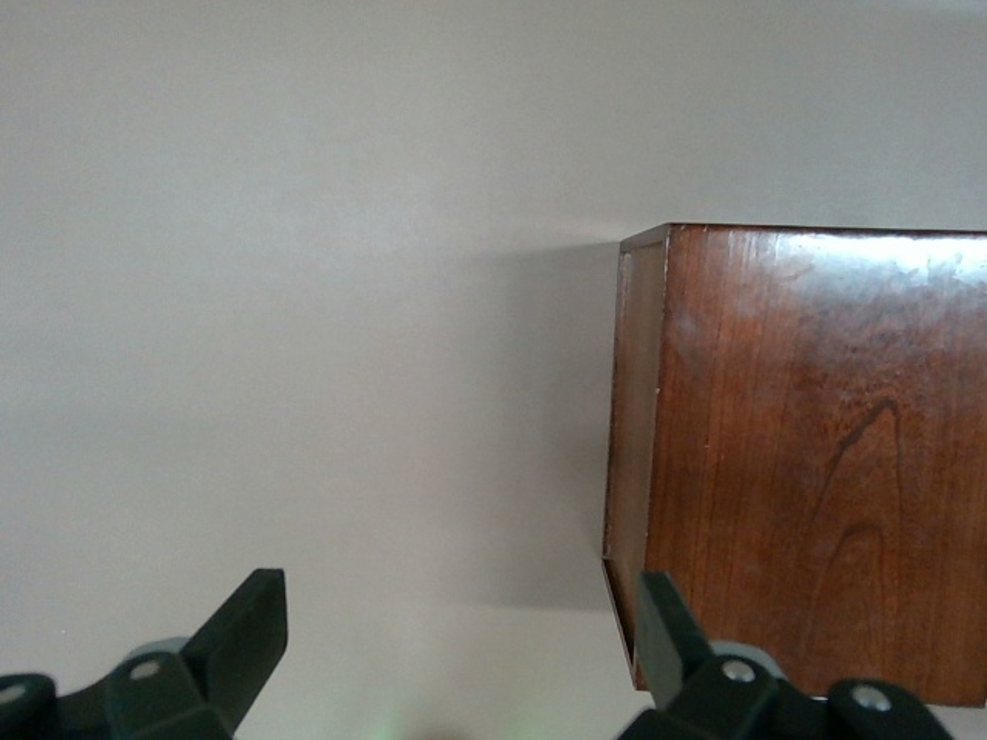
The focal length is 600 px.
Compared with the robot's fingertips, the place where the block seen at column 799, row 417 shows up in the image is higher.
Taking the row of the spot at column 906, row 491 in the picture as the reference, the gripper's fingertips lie below it.
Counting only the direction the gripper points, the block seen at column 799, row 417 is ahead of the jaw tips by 24.8 cm.
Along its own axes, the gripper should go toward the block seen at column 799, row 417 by 21.8 cm right and 1.3 cm up.
